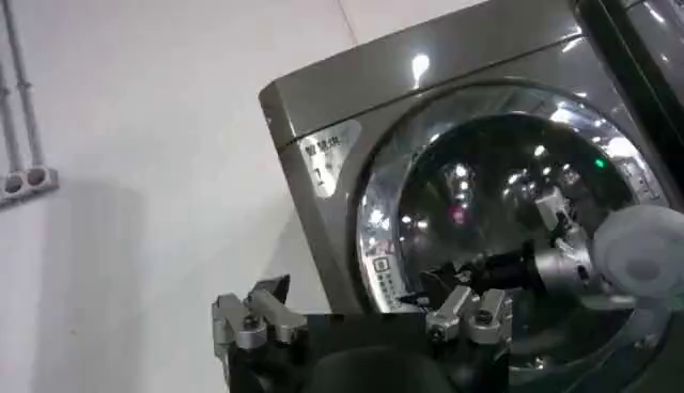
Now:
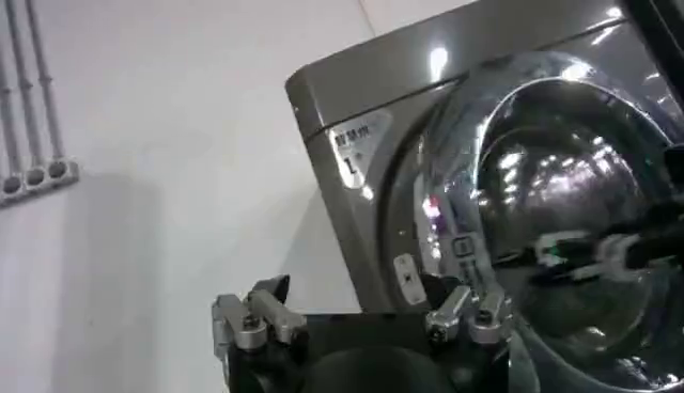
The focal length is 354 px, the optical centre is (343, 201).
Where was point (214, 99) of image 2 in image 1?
[196, 106]
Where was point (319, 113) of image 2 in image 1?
[291, 124]
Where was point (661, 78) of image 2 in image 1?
[615, 91]
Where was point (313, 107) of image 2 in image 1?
[285, 118]
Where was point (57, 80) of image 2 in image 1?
[35, 87]
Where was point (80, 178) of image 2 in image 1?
[60, 185]
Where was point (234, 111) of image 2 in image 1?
[217, 117]
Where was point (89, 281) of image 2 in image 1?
[69, 289]
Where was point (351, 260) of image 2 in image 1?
[322, 267]
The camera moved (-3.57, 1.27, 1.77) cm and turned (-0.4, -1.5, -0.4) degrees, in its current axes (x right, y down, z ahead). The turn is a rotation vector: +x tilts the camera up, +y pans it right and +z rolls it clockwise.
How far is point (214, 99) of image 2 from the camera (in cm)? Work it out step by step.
Same point in image 1: (196, 106)
Lens distortion: small
With the camera's turn undone = (196, 106) rotated by (0.4, 1.5, 0.4) degrees = (207, 103)
Parallax in x = 207 - 214 = -7 px, too small to triangulate
Depth: about 158.1 cm
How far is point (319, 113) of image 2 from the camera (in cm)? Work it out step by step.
Same point in image 1: (291, 124)
Lens distortion: small
With the camera's turn undone = (291, 124) rotated by (0.4, 1.5, 0.4) degrees = (301, 121)
Parallax in x = 301 - 319 = -18 px
Pixels from centre = 301 - 343 = -42 px
Depth = (focal length * move right - pixels from centre * move ahead) / parallax = (354 * (-3.57) - (-42) * 1.77) / (-18) = (-1263.78 - (-74.34)) / (-18) = -1189.44 / (-18) = 66.1 cm
